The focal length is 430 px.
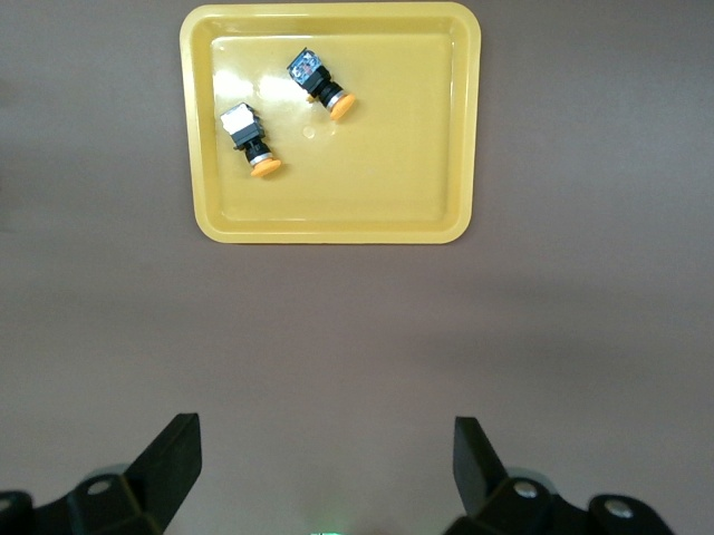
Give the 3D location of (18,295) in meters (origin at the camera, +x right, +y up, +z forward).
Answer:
(-0.469, -0.037, 0.587)

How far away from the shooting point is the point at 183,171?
541 mm

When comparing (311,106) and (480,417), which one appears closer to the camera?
(311,106)

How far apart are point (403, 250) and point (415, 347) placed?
13.5 centimetres

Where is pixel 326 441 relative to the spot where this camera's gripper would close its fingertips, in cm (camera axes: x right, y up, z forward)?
(-3.8, -19.1, 45.9)

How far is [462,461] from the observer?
13.6cm

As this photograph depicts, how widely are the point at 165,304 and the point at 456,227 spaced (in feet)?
1.306

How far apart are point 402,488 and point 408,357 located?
0.697ft

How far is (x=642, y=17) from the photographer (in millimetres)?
483

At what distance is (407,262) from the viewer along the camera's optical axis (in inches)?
21.97

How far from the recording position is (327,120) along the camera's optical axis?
1.714ft

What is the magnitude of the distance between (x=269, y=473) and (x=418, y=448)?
225mm

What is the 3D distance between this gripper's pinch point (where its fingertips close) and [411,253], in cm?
40.6

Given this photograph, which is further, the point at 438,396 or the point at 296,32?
the point at 438,396

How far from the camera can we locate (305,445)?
2.053 ft

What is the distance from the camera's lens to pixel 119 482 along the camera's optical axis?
0.111 metres

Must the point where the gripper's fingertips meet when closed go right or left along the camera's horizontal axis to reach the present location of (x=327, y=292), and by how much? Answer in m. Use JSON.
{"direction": "left", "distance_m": 0.032}

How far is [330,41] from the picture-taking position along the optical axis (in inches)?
19.73

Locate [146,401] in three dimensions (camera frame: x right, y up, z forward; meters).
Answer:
(-0.307, -0.191, 0.618)

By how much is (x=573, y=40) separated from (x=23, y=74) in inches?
25.73

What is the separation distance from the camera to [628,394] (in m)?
0.590

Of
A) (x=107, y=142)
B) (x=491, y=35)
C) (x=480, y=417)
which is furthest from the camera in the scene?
(x=480, y=417)

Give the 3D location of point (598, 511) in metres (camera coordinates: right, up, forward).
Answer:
(0.054, -0.054, 0.096)

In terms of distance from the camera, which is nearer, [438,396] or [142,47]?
[142,47]

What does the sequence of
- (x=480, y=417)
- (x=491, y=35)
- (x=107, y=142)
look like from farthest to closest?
(x=480, y=417) > (x=107, y=142) > (x=491, y=35)

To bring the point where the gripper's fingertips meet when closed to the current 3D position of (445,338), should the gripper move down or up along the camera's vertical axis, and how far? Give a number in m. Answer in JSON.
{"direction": "down", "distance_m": 0.033}

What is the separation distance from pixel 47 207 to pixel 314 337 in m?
0.387
